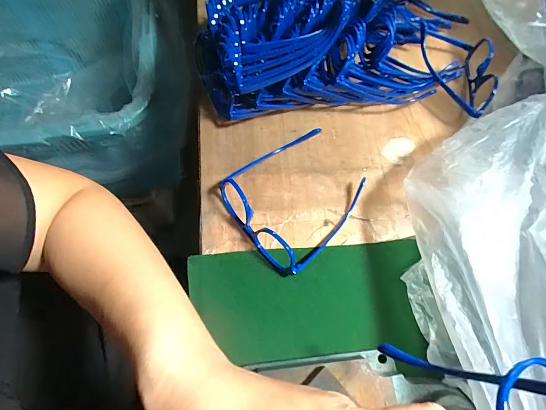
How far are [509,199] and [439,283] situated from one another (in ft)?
0.307

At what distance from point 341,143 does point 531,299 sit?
0.787ft

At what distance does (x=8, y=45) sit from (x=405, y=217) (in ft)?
3.288

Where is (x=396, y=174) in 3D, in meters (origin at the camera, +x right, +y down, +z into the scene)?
(0.143, -0.036, 0.389)

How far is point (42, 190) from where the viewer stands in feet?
0.826

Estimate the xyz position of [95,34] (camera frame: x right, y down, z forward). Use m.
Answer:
(-0.425, -0.408, 0.829)

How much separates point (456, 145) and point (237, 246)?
24.1 cm

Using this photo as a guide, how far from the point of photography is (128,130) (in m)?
0.545

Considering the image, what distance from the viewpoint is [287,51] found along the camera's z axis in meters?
0.359

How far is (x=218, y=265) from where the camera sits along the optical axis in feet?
1.137

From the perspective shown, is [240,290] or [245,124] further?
[245,124]

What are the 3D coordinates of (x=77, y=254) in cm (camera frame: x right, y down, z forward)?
(-12.5, 3.2, 22.2)

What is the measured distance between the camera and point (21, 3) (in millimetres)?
783

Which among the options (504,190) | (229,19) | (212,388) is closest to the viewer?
(212,388)

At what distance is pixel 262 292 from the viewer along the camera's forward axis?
341 mm

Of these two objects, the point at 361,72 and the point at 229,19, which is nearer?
the point at 229,19

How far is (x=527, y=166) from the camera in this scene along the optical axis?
29.2 cm

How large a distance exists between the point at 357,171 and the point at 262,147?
11.5cm

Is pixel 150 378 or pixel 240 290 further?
pixel 240 290

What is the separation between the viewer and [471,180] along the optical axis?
29.7 centimetres

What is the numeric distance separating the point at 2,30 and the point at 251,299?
922 millimetres

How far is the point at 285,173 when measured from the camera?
1.277 feet

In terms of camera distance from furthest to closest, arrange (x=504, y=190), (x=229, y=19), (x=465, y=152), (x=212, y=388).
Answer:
(x=229, y=19)
(x=465, y=152)
(x=504, y=190)
(x=212, y=388)
